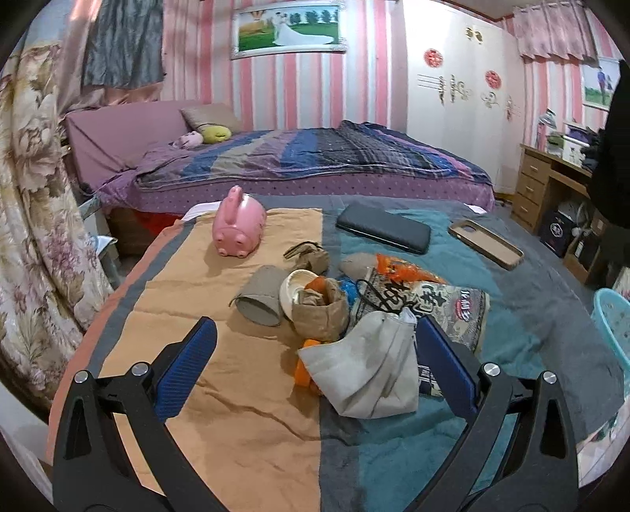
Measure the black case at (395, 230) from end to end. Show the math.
Actual span ≈ 15.4 cm
Endpoints: (340, 213), (430, 242)
Span in pixels = √((430 - 340)² + (242 - 213)²) = 95 px
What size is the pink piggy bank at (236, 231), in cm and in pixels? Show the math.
Actual span ≈ 9.0 cm
Endpoints: (229, 256), (248, 196)
Span in pixels = √((248 - 229)² + (256 - 196)²) = 63 px
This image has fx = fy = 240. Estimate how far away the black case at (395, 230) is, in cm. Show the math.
Distance from the camera = focal length × actual span / span in pixels = 240 × 15.4 / 95 = 38.9 cm
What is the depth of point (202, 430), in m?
0.130
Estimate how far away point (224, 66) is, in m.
2.110
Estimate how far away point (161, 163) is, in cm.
100.8
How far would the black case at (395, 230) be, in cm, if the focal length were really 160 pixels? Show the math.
Distance from the camera = focal length × actual span / span in pixels = 160 × 15.4 / 95 = 25.9 cm
